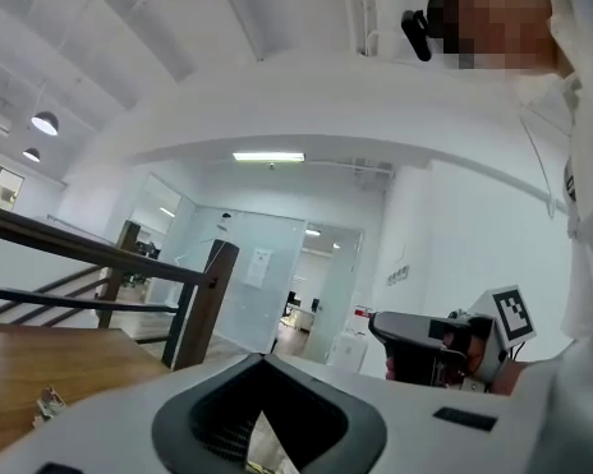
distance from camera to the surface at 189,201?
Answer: 3.631 m
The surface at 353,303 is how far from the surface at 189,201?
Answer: 3.577 m
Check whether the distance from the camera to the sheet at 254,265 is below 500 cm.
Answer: yes
